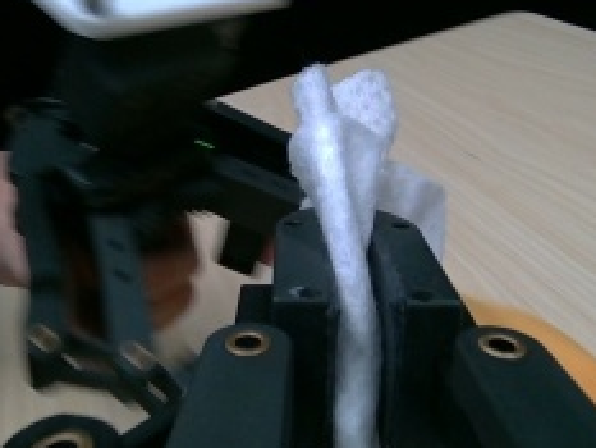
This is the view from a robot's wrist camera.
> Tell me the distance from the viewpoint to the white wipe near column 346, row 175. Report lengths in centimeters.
10.3 cm
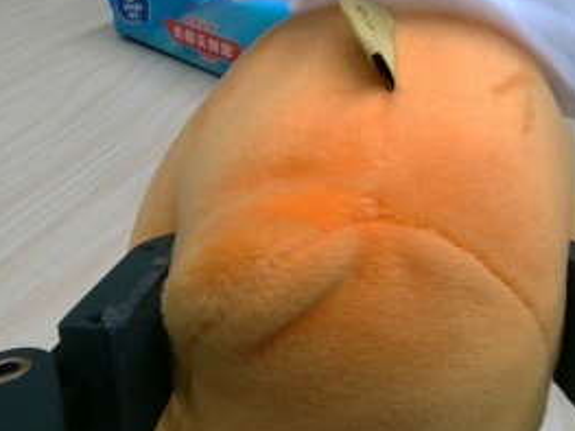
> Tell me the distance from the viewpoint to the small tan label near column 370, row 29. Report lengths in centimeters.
7.2 cm
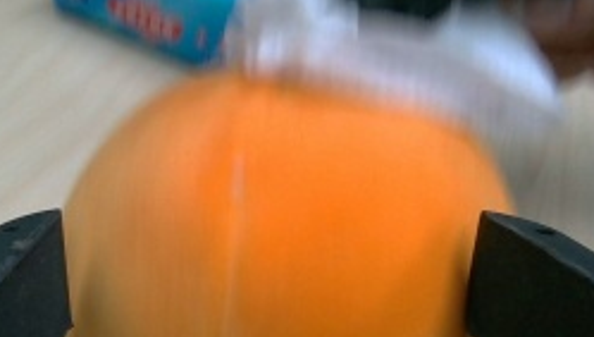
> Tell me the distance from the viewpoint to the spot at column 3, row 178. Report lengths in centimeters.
22.3 cm
